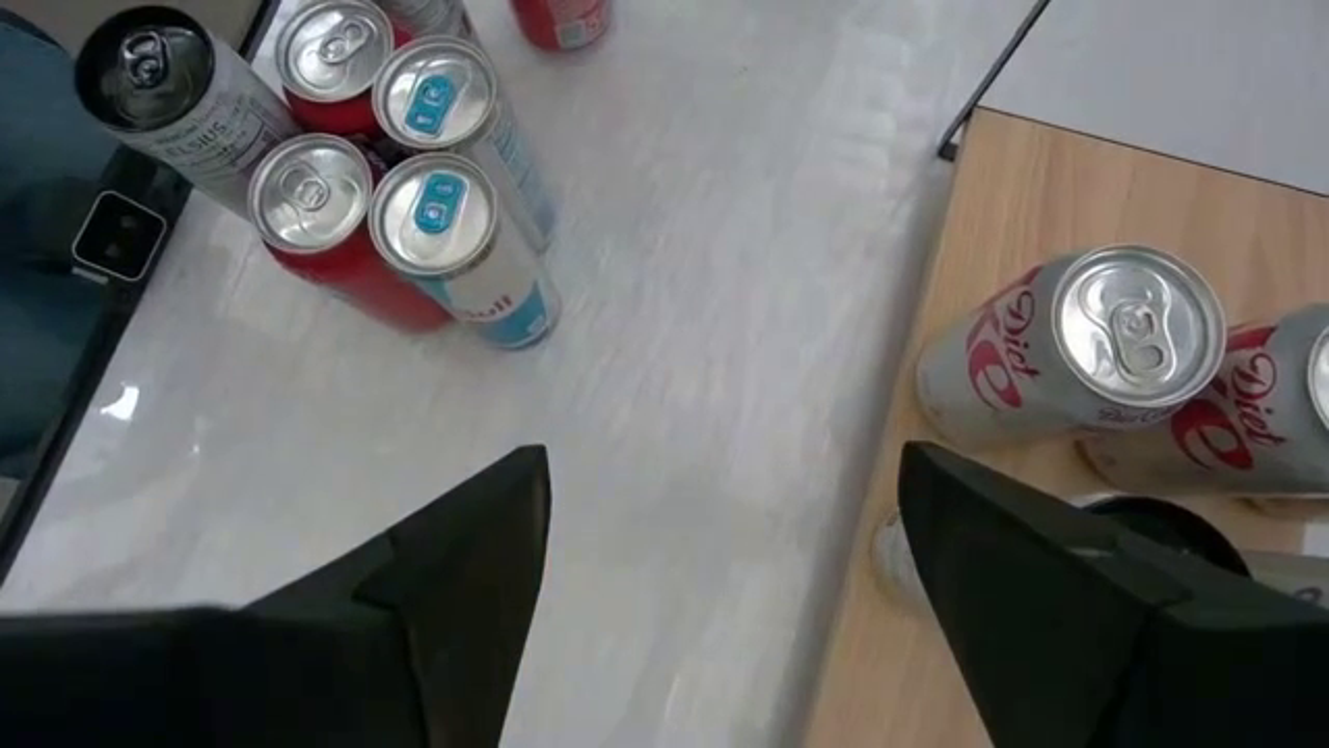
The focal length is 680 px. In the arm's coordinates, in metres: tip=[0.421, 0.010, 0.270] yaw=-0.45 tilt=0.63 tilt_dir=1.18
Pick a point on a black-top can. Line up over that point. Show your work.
Black-top can: at (173, 92)
Going straight down, the gripper lands at: (699, 539)
Offset right in the image ≈ -0.204 m
Offset up in the image ≈ 0.162 m
Image right, in the arm's axes = (cos(yaw), sin(yaw)) = (cos(-0.45), sin(-0.45)) = (0.900, -0.435)
Image up, in the arm's axes = (-sin(yaw), cos(yaw)) = (0.435, 0.900)
Move = offset right × image right + offset up × image up = -0.204 × (0.900, -0.435) + 0.162 × (0.435, 0.900) = (-0.113, 0.235) m
New position = tip + move = (0.421, 0.010) + (-0.113, 0.235) = (0.308, 0.245) m
Distance to move = √((-0.113)² + 0.235²) = 0.261 m
Lined up before moving (within 0.02 m)? 0.261 ≥ 0.02, so no
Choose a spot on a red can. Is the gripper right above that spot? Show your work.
Red can: at (312, 188)
Going straight down, the gripper lands at: (699, 539)
Offset right in the image ≈ -0.164 m
Offset up in the image ≈ 0.140 m
Image right, in the arm's axes = (cos(yaw), sin(yaw)) = (cos(-0.45), sin(-0.45)) = (0.900, -0.435)
Image up, in the arm's axes = (-sin(yaw), cos(yaw)) = (0.435, 0.900)
Move = offset right × image right + offset up × image up = -0.164 × (0.900, -0.435) + 0.140 × (0.435, 0.900) = (-0.087, 0.197) m
New position = tip + move = (0.421, 0.010) + (-0.087, 0.197) = (0.334, 0.207) m
Distance to move = √((-0.087)² + 0.197²) = 0.215 m
Lined up (within 0.02 m)? 0.215 ≥ 0.02, so no
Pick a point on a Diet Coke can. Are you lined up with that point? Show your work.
Diet Coke can: at (1242, 443)
Going straight down, the gripper lands at: (699, 539)
Offset right in the image ≈ 0.186 m
Offset up in the image ≈ 0.027 m
Image right, in the arm's axes = (cos(yaw), sin(yaw)) = (cos(-0.45), sin(-0.45)) = (0.900, -0.435)
Image up, in the arm's axes = (-sin(yaw), cos(yaw)) = (0.435, 0.900)
Move = offset right × image right + offset up × image up = 0.186 × (0.900, -0.435) + 0.027 × (0.435, 0.900) = (0.179, -0.057) m
New position = tip + move = (0.421, 0.010) + (0.179, -0.057) = (0.600, -0.047) m
Distance to move = √(0.179² + (-0.057)²) = 0.188 m
Lined up (within 0.02 m)? 0.188 ≥ 0.02, so no
